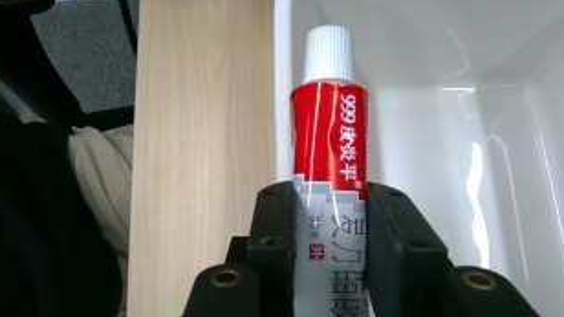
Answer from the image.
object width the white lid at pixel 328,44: 1.1 cm
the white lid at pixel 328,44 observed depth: 9.2 cm
